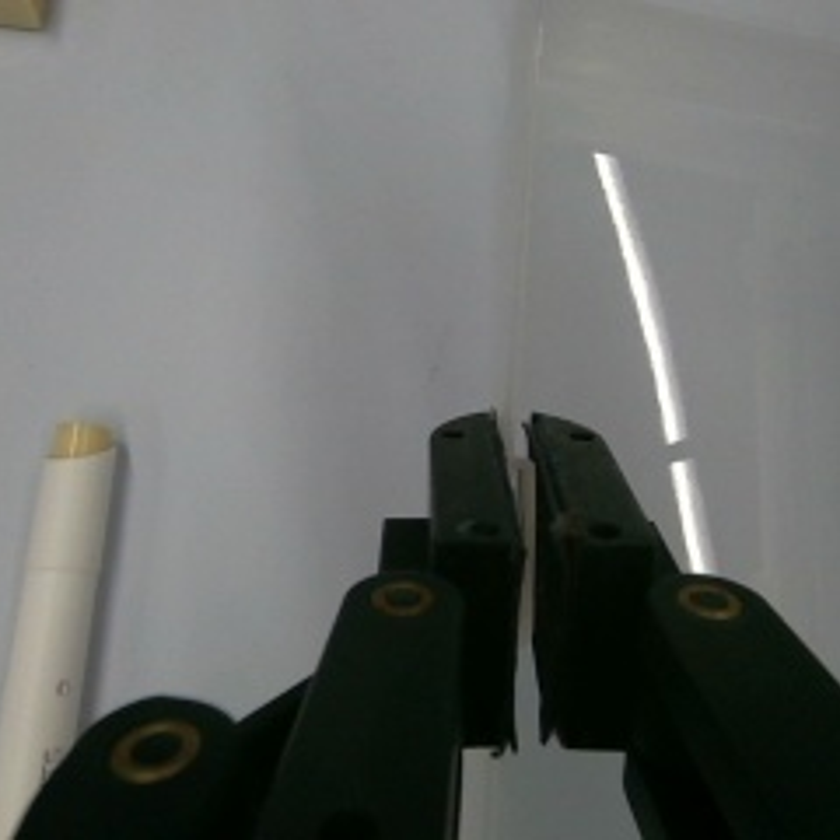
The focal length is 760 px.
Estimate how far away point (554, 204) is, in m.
0.127
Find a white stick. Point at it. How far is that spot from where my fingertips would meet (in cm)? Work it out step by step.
Where the fingertips would meet: at (493, 464), depth ~ 11.2 cm
White stick: at (54, 593), depth ~ 13.6 cm
Ahead = object depth - fingertip depth = 13.6 - 11.2 = 2.4 cm
Right of the fingertips ~ -7.7 cm
Down from the fingertips ~ 2.5 cm
Distance = sqrt(ahead**2 + right**2 + down**2) = sqrt(2.4**2 + (-7.7)**2 + 2.5**2) = 8.4 cm
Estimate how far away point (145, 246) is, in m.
0.169
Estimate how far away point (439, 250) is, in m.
0.183
